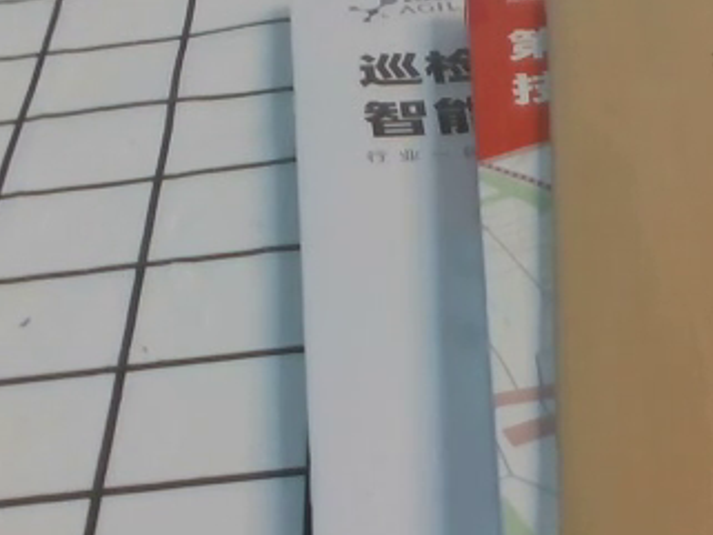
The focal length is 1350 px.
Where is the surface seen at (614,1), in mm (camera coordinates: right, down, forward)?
(74, -76, 386)

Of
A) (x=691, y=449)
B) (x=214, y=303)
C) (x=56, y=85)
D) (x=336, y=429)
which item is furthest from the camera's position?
(x=56, y=85)

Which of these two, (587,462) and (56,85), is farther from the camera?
(56,85)

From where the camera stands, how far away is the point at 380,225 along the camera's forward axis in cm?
36.5

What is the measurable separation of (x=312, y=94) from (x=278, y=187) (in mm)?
33

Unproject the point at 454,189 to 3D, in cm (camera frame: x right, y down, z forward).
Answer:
(2.7, -2.1, 37.1)

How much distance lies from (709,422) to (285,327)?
0.424 ft

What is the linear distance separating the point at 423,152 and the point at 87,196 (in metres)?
0.107

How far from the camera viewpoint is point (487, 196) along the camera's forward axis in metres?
0.344

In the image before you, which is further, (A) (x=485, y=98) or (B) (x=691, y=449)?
(A) (x=485, y=98)

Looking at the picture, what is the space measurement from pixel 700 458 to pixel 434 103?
0.572 ft

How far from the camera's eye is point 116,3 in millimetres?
510

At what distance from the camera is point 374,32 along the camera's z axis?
1.440 feet

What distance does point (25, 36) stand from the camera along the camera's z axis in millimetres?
502

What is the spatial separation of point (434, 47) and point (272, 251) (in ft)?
0.303

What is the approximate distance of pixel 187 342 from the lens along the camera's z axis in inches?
14.16

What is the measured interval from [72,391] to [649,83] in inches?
6.73

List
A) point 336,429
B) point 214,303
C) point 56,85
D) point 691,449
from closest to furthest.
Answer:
point 691,449 → point 336,429 → point 214,303 → point 56,85

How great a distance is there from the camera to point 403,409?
0.313m

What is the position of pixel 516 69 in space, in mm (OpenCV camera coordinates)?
(45, -56, 382)

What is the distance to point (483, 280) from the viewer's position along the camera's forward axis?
327 mm

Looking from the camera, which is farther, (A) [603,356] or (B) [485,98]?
(B) [485,98]

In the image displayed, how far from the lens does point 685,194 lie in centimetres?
31.9
